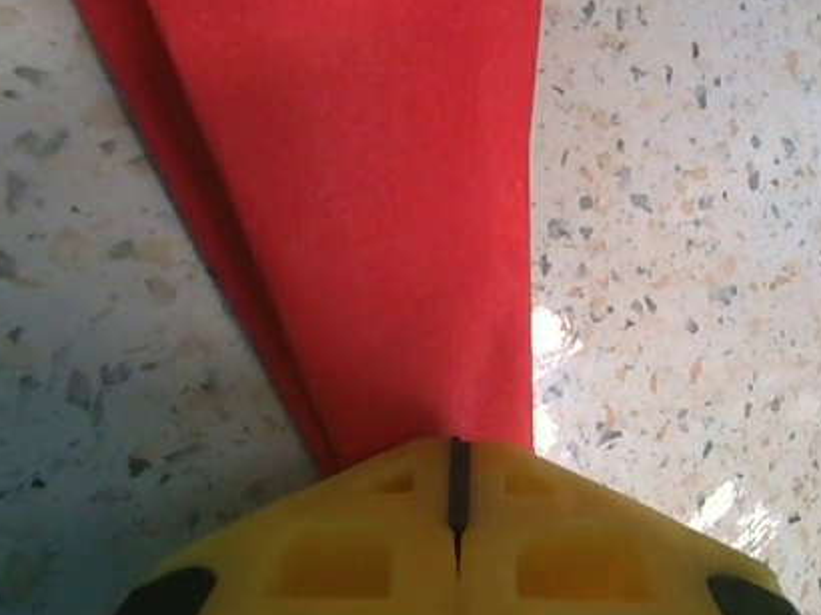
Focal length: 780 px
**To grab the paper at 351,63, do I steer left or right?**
Left

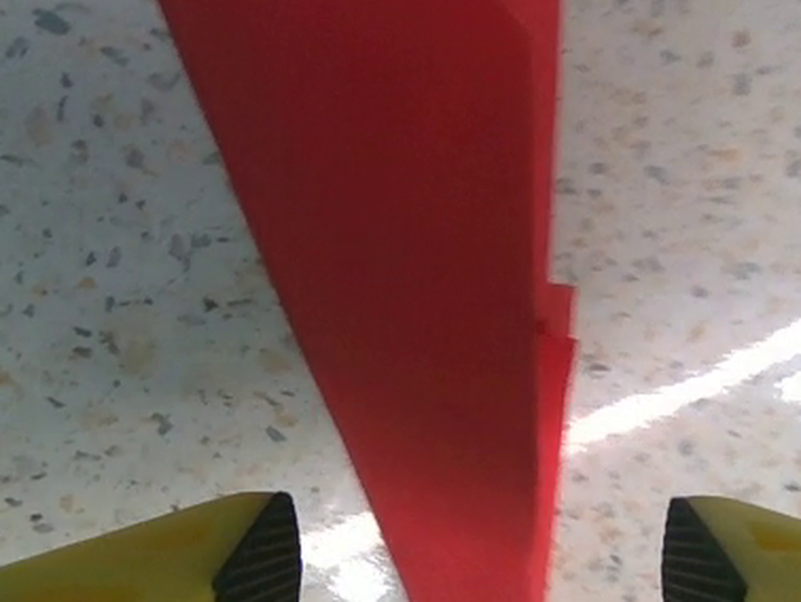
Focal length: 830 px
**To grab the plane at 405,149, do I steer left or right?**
Left

